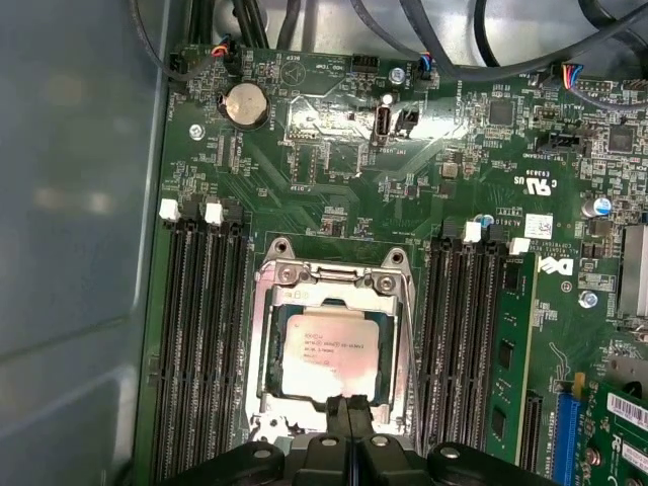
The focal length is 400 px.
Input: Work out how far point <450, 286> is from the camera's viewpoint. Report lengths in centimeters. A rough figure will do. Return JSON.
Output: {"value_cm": 19}
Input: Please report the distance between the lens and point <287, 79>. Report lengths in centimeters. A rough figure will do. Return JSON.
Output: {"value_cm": 20}
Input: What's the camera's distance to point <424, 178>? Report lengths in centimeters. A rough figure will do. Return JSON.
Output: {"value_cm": 19}
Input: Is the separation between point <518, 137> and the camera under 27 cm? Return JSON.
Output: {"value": true}
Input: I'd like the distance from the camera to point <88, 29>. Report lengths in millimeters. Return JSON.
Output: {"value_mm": 137}
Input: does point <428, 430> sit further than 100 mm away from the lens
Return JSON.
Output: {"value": true}
